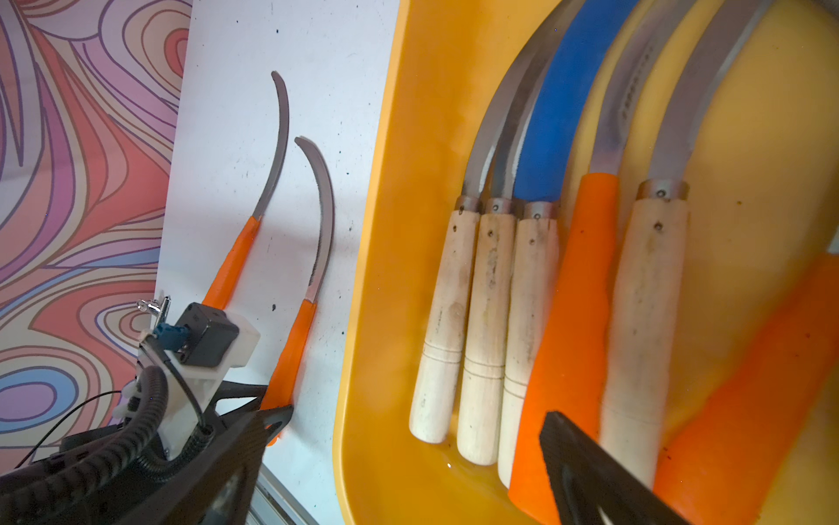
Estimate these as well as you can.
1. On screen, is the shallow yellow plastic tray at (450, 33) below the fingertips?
No.
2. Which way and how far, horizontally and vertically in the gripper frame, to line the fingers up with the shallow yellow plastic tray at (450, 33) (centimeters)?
2.4 cm to the right, 12.3 cm up.
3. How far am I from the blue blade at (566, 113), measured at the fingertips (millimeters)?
165 mm.
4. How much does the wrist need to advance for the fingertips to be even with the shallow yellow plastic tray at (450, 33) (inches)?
5.9 in.
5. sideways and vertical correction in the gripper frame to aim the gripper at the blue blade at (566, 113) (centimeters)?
8.5 cm to the right, 8.4 cm up.
